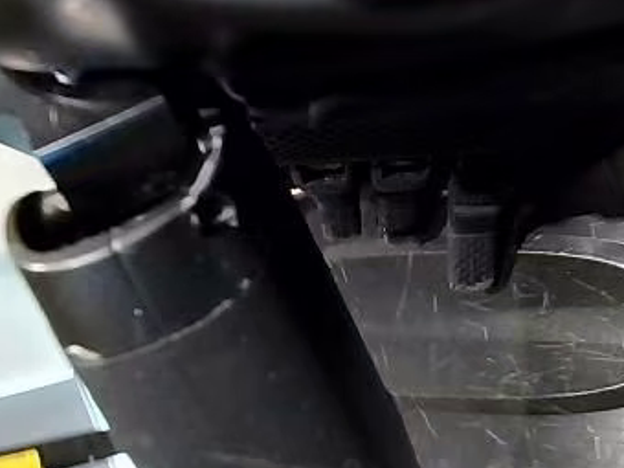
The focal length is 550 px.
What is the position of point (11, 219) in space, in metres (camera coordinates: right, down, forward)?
(-0.033, -0.001, 0.063)

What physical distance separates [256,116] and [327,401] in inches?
1.38

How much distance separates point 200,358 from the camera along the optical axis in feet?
0.198

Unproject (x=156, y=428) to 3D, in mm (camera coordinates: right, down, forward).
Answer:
(-18, 22, 62)

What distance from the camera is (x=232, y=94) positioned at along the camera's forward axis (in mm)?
63

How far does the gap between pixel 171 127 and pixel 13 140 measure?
0.017 meters

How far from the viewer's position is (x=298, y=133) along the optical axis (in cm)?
7.2

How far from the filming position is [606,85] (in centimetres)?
6.3

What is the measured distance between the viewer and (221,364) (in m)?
0.061

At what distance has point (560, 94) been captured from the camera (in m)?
0.065

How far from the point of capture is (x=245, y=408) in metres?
0.062

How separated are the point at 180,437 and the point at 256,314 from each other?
1.7cm

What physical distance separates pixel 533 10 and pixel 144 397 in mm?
56

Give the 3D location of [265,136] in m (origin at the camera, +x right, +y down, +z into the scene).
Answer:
(-0.006, -0.012, 0.072)

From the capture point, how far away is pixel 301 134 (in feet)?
0.238

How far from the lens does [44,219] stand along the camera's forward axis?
2.50 inches
